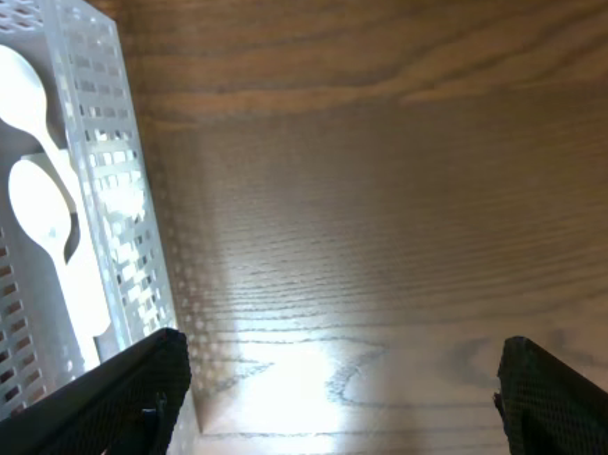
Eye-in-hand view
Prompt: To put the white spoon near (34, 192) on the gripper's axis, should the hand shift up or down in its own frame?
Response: The gripper should go down.

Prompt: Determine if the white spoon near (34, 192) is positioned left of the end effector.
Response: yes

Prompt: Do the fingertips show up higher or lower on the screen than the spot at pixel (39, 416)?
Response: In the photo, the fingertips appear higher than the spot at pixel (39, 416).

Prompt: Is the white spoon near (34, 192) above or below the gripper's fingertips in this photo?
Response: The white spoon near (34, 192) appears above the gripper's fingertips in the photo.

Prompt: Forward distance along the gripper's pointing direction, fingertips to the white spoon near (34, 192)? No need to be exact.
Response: About 21 centimetres along the axis.

